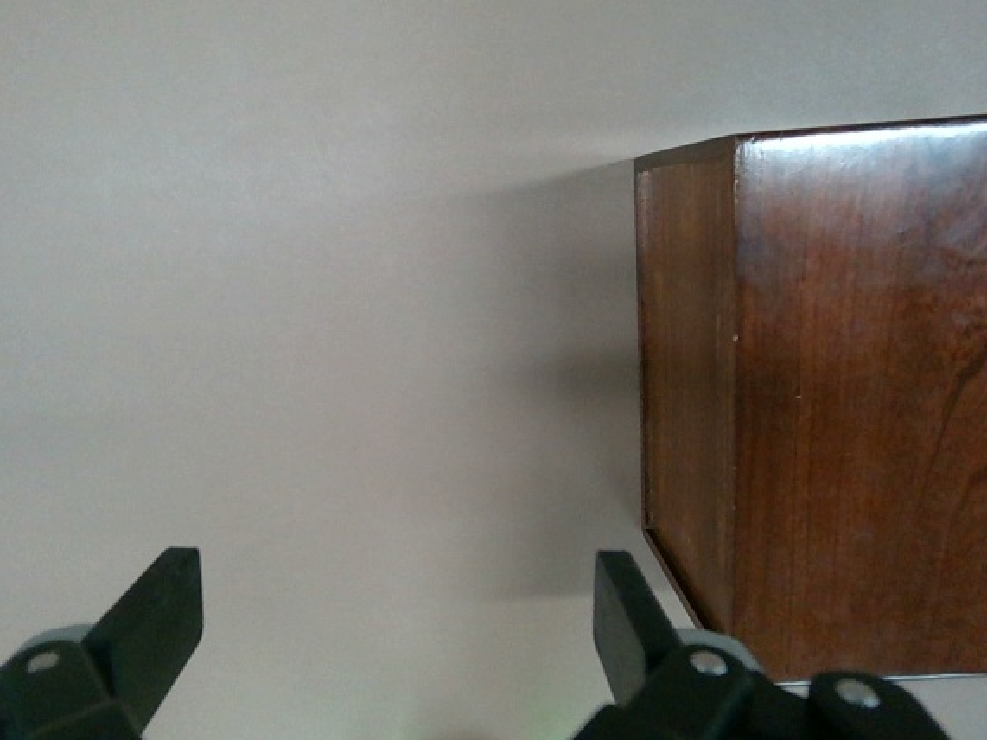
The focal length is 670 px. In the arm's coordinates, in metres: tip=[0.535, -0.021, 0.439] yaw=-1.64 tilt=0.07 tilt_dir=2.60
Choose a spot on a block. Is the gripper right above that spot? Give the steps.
Block: at (811, 260)
Spot straight below the gripper: (443, 328)
Offset right in the image ≈ 0.214 m
Offset up in the image ≈ 0.065 m
Image right, in the arm's axes = (cos(yaw), sin(yaw)) = (cos(-1.64), sin(-1.64)) = (-0.069, -0.998)
Image up, in the arm's axes = (-sin(yaw), cos(yaw)) = (0.998, -0.069)
Move = offset right × image right + offset up × image up = 0.214 × (-0.069, -0.998) + 0.065 × (0.998, -0.069) = (0.050, -0.218) m
New position = tip + move = (0.535, -0.021) + (0.050, -0.218) = (0.585, -0.239) m
Length of the move = √(0.050² + (-0.218)²) = 0.224 m
Lined up (within 0.02 m)? 0.224 ≥ 0.02, so no
